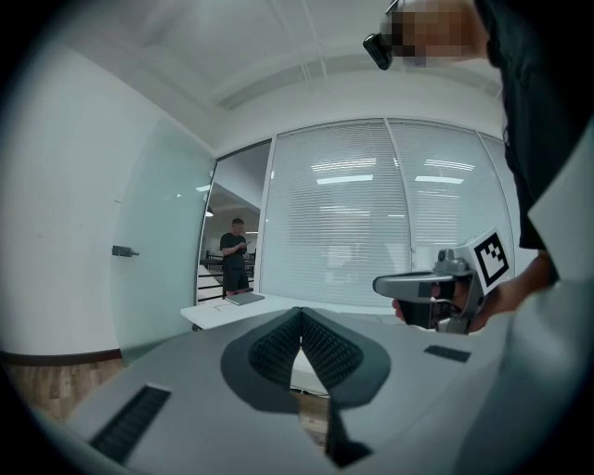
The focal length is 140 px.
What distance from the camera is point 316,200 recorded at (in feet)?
3.337

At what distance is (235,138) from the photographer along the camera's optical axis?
1.493 m

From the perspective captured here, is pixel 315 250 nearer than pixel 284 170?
Yes

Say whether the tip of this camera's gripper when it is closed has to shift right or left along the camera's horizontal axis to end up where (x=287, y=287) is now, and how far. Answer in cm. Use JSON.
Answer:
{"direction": "left", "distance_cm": 8.5}

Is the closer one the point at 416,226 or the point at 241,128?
the point at 416,226

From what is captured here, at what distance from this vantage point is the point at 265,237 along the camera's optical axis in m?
1.114

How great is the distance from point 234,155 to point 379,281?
77.30 inches

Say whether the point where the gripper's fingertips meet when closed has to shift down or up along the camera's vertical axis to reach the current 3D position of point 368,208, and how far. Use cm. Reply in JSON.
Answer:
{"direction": "up", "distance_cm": 25.3}

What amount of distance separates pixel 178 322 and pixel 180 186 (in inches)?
57.90

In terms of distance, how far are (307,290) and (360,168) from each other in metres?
0.978

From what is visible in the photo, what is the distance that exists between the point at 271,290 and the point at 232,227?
1.563 meters

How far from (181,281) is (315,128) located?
207.7 cm

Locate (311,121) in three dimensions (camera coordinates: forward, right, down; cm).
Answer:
(114.0, 13.4, -115.1)

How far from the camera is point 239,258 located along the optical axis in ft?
7.048

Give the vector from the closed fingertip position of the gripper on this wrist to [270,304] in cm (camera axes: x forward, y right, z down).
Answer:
(67.0, -17.0, 34.9)

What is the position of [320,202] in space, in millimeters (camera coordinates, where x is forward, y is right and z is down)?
(1004, 168, -258)

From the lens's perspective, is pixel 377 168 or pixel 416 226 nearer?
pixel 416 226

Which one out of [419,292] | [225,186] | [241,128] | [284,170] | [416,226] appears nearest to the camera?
[419,292]

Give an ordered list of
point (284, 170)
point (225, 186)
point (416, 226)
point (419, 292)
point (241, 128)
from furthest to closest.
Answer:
point (225, 186), point (241, 128), point (284, 170), point (416, 226), point (419, 292)

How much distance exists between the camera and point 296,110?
1238 mm

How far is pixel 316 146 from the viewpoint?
1092 mm

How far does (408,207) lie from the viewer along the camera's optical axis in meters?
0.766

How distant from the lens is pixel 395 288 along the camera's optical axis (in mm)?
153

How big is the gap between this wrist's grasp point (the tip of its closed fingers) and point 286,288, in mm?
941

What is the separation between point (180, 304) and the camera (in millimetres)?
1171

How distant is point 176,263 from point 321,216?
149.6 centimetres

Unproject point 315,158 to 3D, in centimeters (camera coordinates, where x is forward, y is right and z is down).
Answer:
(108.0, 14.6, -67.0)
